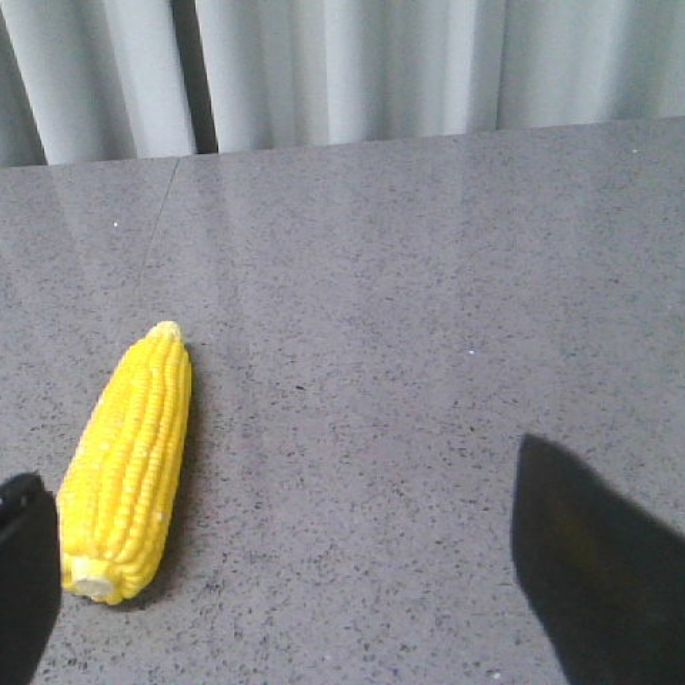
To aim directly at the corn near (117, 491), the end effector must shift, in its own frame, down.
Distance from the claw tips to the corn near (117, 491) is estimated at 20.5 cm.
